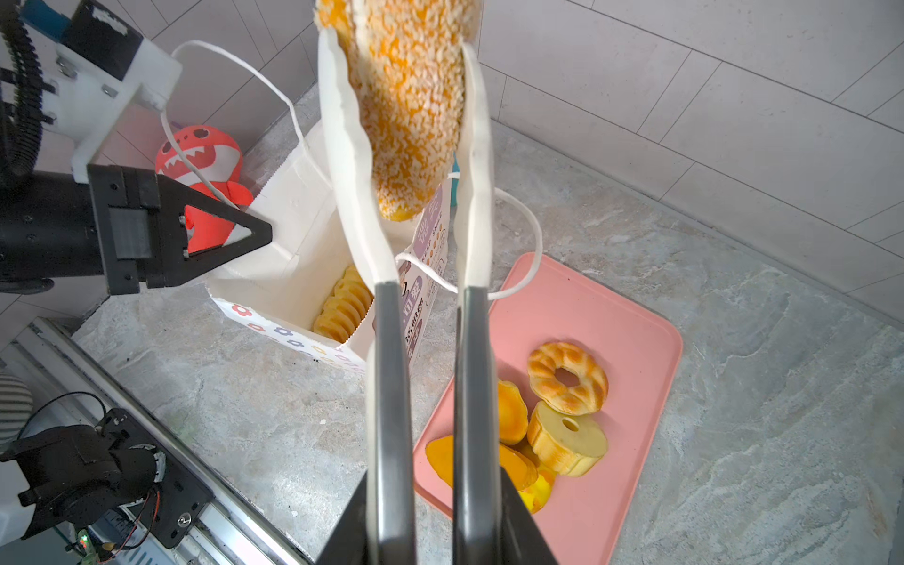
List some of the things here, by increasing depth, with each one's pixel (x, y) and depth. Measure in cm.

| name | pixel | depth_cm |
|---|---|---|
| braided ring bread | [588, 397] | 39.7 |
| pink tray | [639, 351] | 47.1 |
| red plush toy | [217, 157] | 50.8 |

